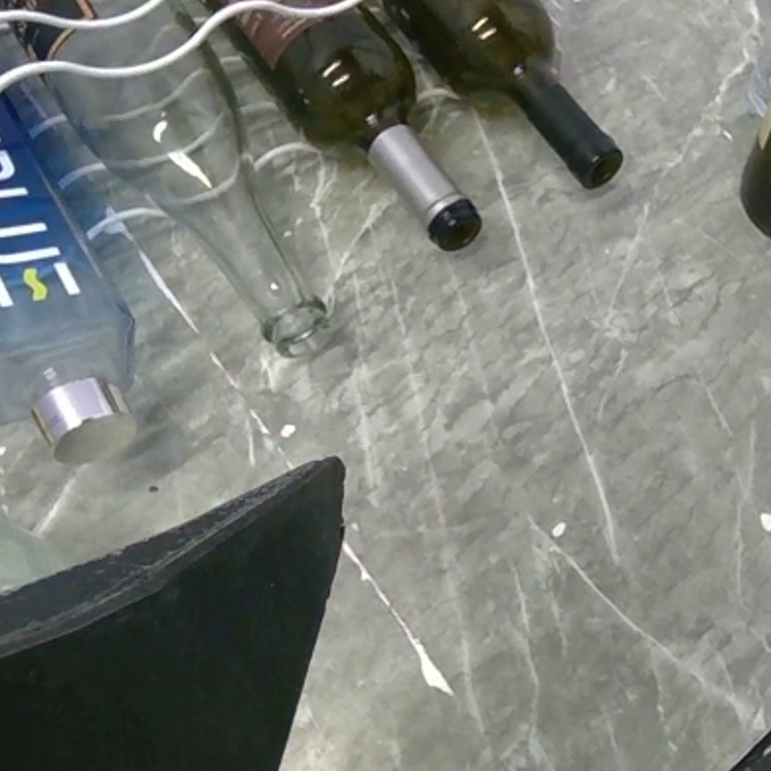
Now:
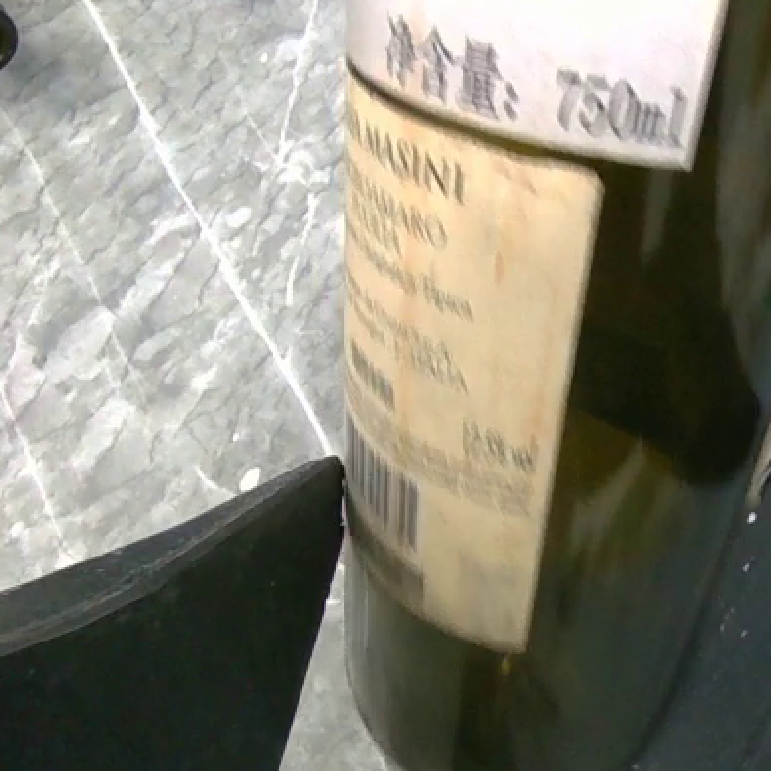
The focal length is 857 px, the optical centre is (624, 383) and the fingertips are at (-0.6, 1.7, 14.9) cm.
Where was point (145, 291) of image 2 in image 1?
[514, 394]
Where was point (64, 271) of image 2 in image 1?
[469, 372]
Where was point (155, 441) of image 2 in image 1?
[506, 491]
